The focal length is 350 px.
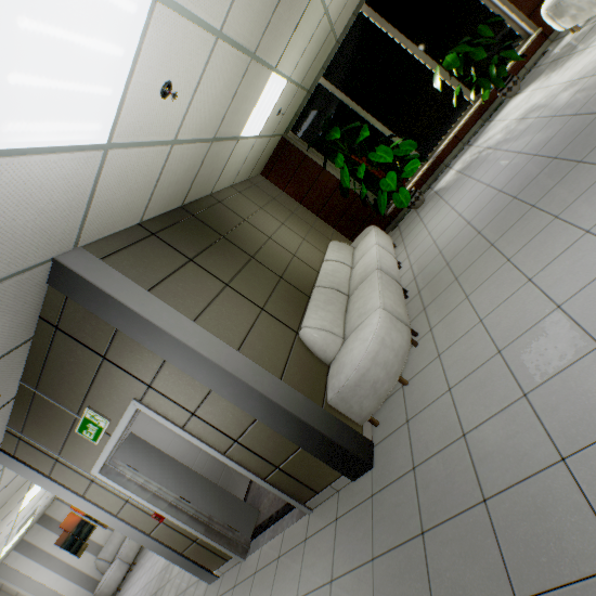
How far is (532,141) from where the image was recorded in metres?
4.56

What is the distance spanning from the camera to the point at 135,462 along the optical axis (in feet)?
14.1

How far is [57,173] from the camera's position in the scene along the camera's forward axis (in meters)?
2.26

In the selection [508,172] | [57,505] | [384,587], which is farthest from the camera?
[57,505]

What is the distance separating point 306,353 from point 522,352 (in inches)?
82.0

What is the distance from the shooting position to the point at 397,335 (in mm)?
3612

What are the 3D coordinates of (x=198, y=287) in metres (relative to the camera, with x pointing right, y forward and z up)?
(-1.06, 3.66, 0.10)

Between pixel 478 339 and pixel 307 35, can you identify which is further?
pixel 307 35

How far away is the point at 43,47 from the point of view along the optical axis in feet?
5.48

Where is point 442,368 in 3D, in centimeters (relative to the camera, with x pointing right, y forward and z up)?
(132, 318, -65)

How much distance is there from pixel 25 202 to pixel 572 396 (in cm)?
346

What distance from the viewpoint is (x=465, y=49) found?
6.07 metres

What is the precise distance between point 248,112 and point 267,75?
506 millimetres

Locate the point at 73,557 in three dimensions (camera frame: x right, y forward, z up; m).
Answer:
(-6.99, 10.35, -8.07)

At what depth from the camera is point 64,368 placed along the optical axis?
3.38 m

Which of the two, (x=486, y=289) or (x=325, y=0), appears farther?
(x=325, y=0)

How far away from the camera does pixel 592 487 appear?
1623 mm

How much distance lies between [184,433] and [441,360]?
8.53 feet

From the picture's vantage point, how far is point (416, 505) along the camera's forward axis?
2.44 meters

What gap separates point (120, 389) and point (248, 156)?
4.67 m

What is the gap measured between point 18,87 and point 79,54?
393 mm

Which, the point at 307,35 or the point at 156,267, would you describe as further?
the point at 307,35

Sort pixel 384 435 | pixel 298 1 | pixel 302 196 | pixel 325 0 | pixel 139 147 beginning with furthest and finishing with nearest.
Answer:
pixel 302 196, pixel 325 0, pixel 298 1, pixel 384 435, pixel 139 147
